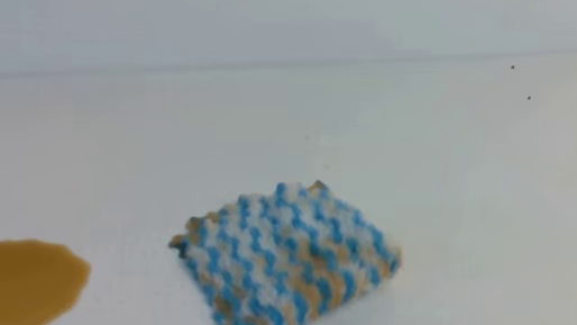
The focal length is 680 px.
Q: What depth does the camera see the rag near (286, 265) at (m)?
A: It's 0.349 m away.
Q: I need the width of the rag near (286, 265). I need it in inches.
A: About 3.7 in, judging by the image.
